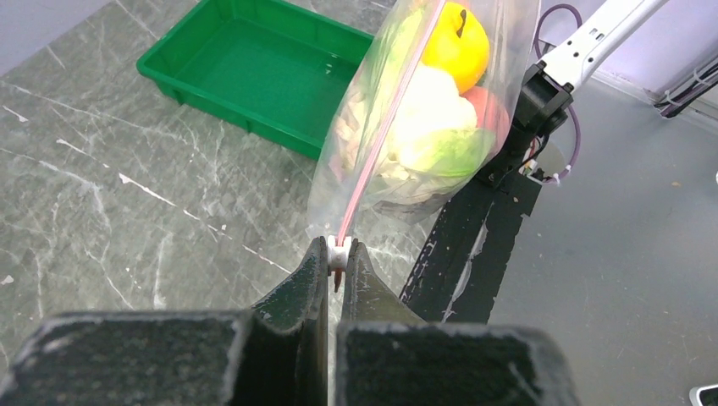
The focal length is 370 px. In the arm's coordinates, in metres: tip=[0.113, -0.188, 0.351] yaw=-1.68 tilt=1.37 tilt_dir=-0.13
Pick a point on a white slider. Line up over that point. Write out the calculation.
White slider: pixel (337, 252)
Going straight down, the gripper lands at: (321, 346)
Offset right in the picture ≈ -0.003 m
Offset up in the picture ≈ -0.009 m, after correcting for the viewing angle (in raw pixels, the point is above the landing spot)
Picture right, in the arm's axes = (cos(yaw), sin(yaw)) = (cos(-1.68), sin(-1.68)) = (-0.109, -0.994)
Picture up, in the arm's axes = (-sin(yaw), cos(yaw)) = (0.994, -0.109)
Move = offset right × picture right + offset up × picture up = -0.003 × (-0.109, -0.994) + (-0.009) × (0.994, -0.109) = (-0.009, 0.004) m
New position = tip + move = (0.113, -0.188) + (-0.009, 0.004) = (0.104, -0.184) m
Distance to move = √((-0.009)² + 0.004²) = 0.010 m
Lined up before moving (within 0.02 m)? 0.010 < 0.02, so yes
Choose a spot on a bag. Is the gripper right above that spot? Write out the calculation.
Bag: pixel (398, 178)
Going straight down, the gripper lands at: (321, 346)
Offset right in the picture ≈ 0.040 m
Offset up in the picture ≈ 0.076 m
Picture right, in the arm's axes = (cos(yaw), sin(yaw)) = (cos(-1.68), sin(-1.68)) = (-0.109, -0.994)
Picture up, in the arm's axes = (-sin(yaw), cos(yaw)) = (0.994, -0.109)
Move = offset right × picture right + offset up × picture up = 0.040 × (-0.109, -0.994) + 0.076 × (0.994, -0.109) = (0.071, -0.048) m
New position = tip + move = (0.113, -0.188) + (0.071, -0.048) = (0.184, -0.236) m
Distance to move = √(0.071² + (-0.048)²) = 0.086 m
Lined up (within 0.02 m)? 0.086 ≥ 0.02, so no
